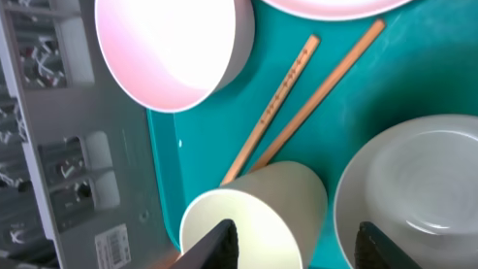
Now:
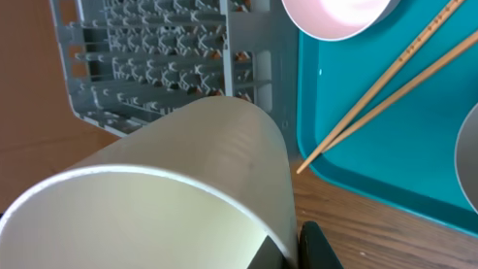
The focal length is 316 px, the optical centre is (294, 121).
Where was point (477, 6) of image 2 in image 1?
[327, 56]
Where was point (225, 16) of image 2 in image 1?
[16, 99]
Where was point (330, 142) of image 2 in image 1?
hidden
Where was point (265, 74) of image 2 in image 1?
[102, 160]
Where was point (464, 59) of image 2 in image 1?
[328, 113]
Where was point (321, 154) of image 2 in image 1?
hidden
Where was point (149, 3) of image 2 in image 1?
out of view
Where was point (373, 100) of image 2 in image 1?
[244, 169]
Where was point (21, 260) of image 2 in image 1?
out of view
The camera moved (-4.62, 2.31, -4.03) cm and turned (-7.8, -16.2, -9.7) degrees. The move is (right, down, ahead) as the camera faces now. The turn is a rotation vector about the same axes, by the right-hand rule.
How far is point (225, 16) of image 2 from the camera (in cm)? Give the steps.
In image 1: (16, 99)
Lens distortion: too large to triangulate
Depth ≈ 27.0 cm
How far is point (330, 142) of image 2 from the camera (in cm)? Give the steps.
In image 1: hidden, so can't triangulate
Depth ≈ 34.0 cm
